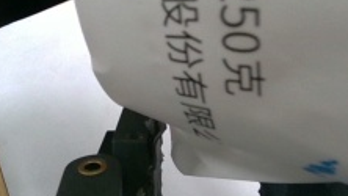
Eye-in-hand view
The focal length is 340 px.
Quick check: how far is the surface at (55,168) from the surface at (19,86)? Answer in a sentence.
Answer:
It comes to 4.3 inches.
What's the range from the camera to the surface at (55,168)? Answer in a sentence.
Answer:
It's roughly 8.5 inches from the lens.
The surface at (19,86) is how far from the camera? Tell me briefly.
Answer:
Approximately 11.4 inches.
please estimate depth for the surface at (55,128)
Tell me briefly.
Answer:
Somewhere near 9.6 inches.
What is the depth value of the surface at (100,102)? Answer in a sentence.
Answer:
It's 10.1 inches away.
